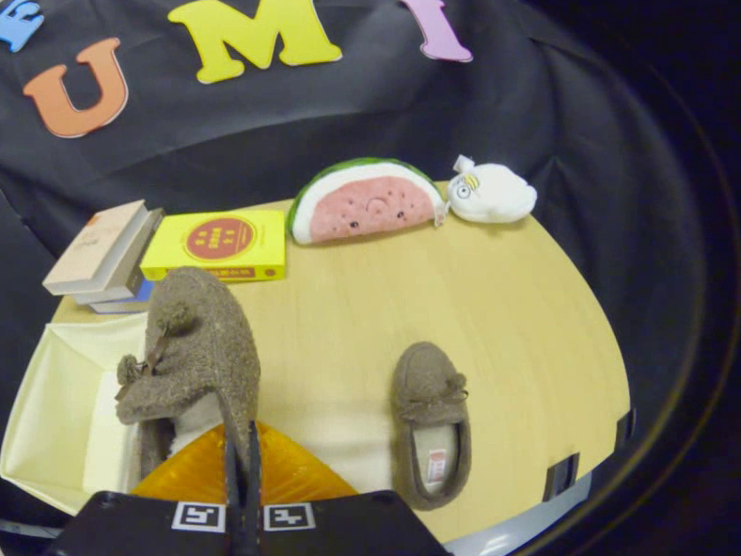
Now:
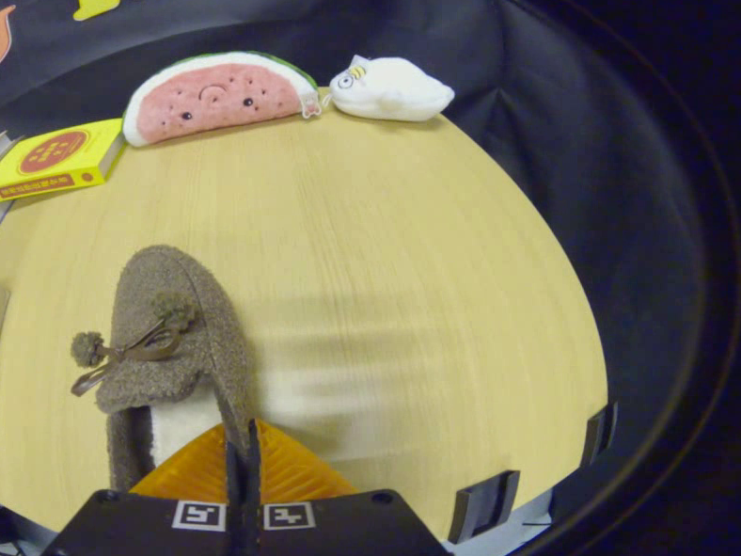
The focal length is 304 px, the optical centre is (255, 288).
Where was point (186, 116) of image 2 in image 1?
[354, 224]
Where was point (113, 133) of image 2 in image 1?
[279, 228]
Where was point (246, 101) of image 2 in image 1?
[399, 213]
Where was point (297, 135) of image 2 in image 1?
[429, 241]
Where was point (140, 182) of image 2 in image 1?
[325, 282]
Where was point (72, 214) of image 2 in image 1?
[266, 306]
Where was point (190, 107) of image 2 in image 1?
[358, 217]
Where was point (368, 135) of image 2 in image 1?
[478, 239]
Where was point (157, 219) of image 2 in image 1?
[359, 319]
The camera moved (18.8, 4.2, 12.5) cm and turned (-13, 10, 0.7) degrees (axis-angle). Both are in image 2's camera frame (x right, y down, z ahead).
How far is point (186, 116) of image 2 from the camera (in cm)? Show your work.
In image 1: (354, 224)
Lens distortion: too large to triangulate
Estimated depth ≈ 37.3 cm
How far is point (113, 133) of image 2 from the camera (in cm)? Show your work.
In image 1: (279, 228)
Lens distortion: too large to triangulate
Estimated depth ≈ 40.8 cm
